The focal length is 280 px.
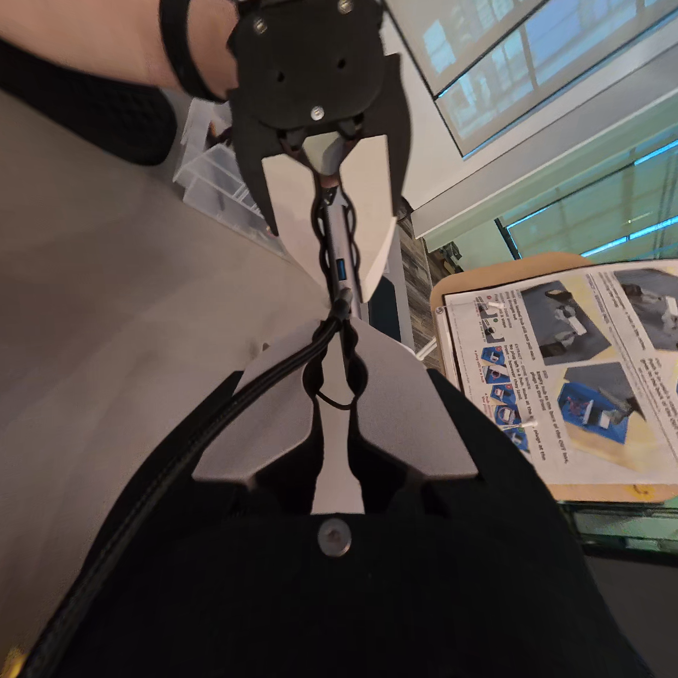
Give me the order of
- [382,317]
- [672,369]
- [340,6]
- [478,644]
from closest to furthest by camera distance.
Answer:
[478,644]
[340,6]
[672,369]
[382,317]

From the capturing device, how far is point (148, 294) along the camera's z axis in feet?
0.889

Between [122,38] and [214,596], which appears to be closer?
[214,596]

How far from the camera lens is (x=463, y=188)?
10.316ft

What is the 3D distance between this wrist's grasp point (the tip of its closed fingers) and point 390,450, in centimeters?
8.4

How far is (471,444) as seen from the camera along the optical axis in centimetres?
7.1

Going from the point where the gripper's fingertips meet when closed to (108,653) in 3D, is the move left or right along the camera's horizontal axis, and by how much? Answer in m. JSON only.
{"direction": "left", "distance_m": 0.030}

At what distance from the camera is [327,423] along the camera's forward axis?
15.54 inches

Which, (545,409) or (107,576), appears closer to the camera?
(107,576)

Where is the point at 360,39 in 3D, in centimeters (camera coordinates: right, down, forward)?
(1.0, -13.9, 13.2)

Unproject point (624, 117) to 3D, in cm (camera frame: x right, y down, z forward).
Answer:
(231.7, -180.1, 230.8)

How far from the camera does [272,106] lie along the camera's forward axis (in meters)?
0.143

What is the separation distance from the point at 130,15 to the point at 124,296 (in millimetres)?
198

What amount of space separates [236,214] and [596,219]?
17.440 ft

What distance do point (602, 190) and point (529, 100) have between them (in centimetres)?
178.4

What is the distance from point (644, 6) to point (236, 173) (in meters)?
3.693

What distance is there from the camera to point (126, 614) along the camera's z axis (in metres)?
0.042

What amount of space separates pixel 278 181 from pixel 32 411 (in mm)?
224

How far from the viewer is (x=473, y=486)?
0.204 feet

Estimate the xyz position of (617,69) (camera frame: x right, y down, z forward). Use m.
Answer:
(2.275, -2.208, 2.327)

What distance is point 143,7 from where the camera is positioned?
0.621ft

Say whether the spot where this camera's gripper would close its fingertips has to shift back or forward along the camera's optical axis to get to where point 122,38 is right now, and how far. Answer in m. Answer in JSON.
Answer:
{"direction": "forward", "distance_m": 0.057}

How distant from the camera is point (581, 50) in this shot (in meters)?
2.279

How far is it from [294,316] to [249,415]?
1.103ft

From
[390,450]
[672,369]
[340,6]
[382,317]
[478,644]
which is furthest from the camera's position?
[382,317]

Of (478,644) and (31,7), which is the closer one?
(478,644)

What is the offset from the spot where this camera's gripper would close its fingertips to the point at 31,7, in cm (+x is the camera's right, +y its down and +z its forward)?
(-20.7, -21.7, 4.7)
